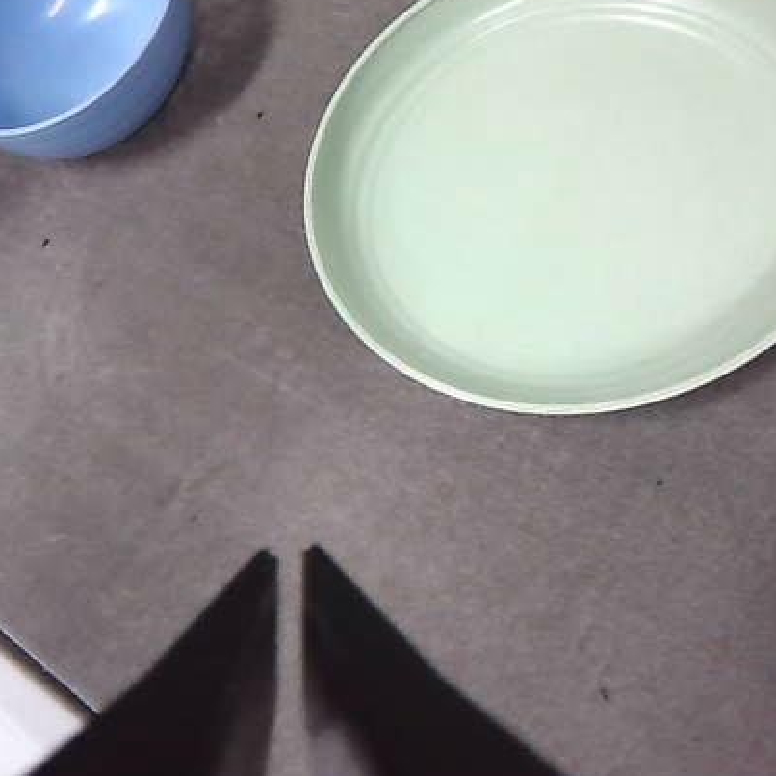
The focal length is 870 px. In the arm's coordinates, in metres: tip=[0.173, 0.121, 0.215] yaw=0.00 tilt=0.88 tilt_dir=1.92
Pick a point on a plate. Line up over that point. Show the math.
Plate: pixel (595, 170)
Going straight down, the gripper lands at: (512, 696)
Offset right in the picture: about 0.053 m
Offset up in the picture: about 0.192 m
Picture right, in the arm's axes = (cos(yaw), sin(yaw)) = (cos(0.00), sin(0.00)) = (1.000, 0.000)
Picture up, in the arm's axes = (-sin(yaw), cos(yaw)) = (0.000, 1.000)
Move = offset right * picture right + offset up * picture up = 0.053 * (1.000, 0.000) + 0.192 * (0.000, 1.000) = (0.053, 0.192) m
New position = tip + move = (0.173, 0.121) + (0.053, 0.192) = (0.226, 0.313) m
Distance to move = sqrt(0.053^2 + 0.192^2) = 0.199 m
Lined up before moving (within 0.02 m)? 0.199 >= 0.02, so no
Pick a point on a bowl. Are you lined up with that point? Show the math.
Bowl: pixel (58, 31)
Going straight down, the gripper lands at: (512, 696)
Offset right in the picture: about -0.201 m
Offset up in the picture: about 0.336 m
Picture right, in the arm's axes = (cos(yaw), sin(yaw)) = (cos(0.00), sin(0.00)) = (1.000, 0.000)
Picture up, in the arm's axes = (-sin(yaw), cos(yaw)) = (0.000, 1.000)
Move = offset right * picture right + offset up * picture up = -0.201 * (1.000, 0.000) + 0.336 * (0.000, 1.000) = (-0.201, 0.336) m
New position = tip + move = (0.173, 0.121) + (-0.201, 0.336) = (-0.028, 0.457) m
Distance to move = sqrt((-0.201)^2 + 0.336^2) = 0.392 m
Lined up (within 0.02 m)? 0.392 >= 0.02, so no
